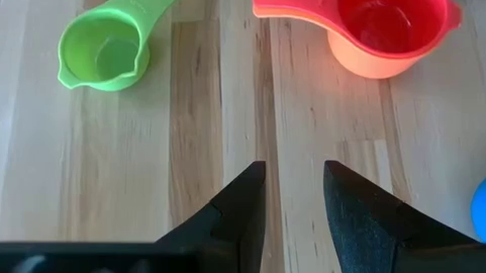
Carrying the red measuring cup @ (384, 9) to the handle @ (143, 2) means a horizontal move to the left in the frame.
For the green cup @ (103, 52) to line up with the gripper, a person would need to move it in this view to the right.
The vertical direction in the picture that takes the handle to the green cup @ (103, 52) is down.
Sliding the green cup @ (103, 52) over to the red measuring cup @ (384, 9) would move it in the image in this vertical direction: up.
